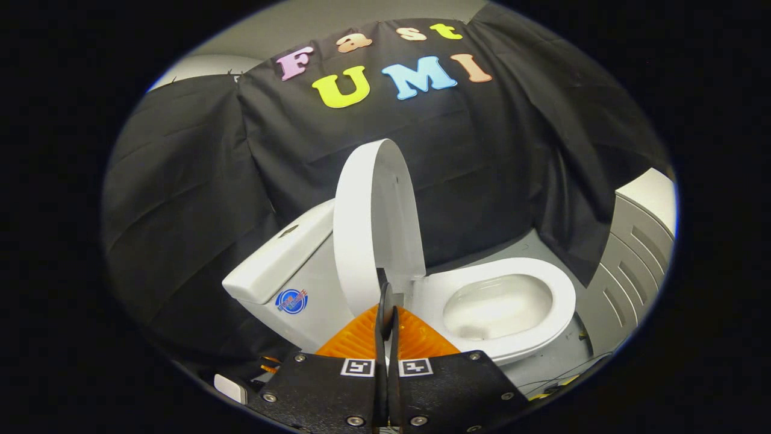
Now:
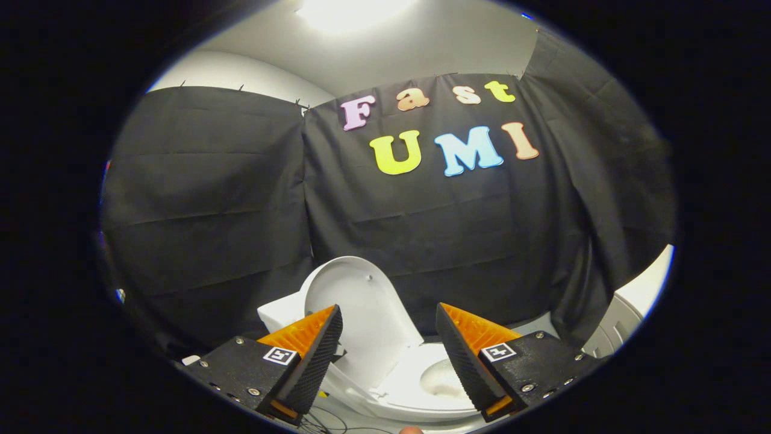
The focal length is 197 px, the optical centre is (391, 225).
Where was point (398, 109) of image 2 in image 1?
[339, 52]
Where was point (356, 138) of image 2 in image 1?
[297, 84]
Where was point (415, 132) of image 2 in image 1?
[360, 67]
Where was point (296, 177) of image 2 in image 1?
[238, 137]
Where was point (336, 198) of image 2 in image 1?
[284, 144]
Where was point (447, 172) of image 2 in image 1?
[400, 96]
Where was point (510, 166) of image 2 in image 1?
[465, 87]
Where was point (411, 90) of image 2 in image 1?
[352, 35]
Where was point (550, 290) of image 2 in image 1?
[529, 204]
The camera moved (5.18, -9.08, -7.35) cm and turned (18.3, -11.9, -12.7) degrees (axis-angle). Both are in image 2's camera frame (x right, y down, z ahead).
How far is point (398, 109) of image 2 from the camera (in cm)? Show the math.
Match in image 1: (339, 52)
Lens distortion: too large to triangulate
Estimated depth ≈ 124.9 cm
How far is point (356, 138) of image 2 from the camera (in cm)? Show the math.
Match in image 1: (297, 84)
Lens distortion: too large to triangulate
Estimated depth ≈ 125.5 cm
